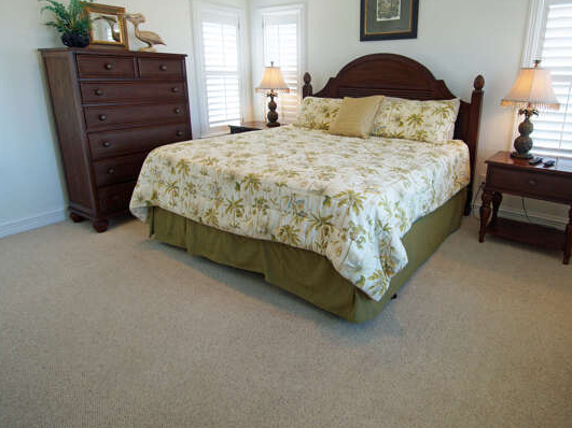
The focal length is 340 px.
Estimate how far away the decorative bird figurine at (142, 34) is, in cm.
319.3
